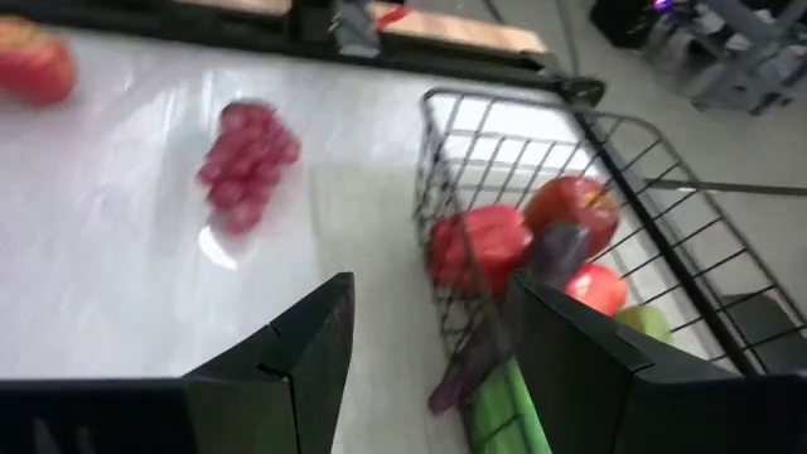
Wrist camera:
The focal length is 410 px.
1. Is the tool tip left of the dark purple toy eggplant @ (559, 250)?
yes
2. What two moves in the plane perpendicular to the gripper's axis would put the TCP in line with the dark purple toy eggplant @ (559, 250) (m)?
It's 0.095 m to the right and 0.055 m down.
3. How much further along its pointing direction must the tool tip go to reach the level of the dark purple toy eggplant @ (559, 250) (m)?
0.156 m in the pointing direction.
